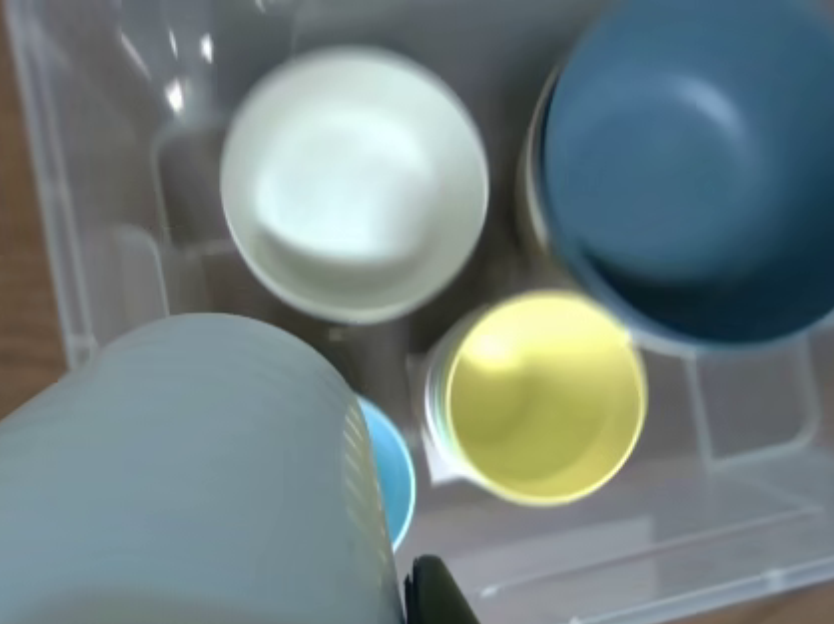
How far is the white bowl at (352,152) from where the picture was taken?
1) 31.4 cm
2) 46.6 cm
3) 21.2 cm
1
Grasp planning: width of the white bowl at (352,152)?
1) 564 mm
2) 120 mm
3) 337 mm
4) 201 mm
2
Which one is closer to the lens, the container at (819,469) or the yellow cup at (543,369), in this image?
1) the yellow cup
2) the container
1
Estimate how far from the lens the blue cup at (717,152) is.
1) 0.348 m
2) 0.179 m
1
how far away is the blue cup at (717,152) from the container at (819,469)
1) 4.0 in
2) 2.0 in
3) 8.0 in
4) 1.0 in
3
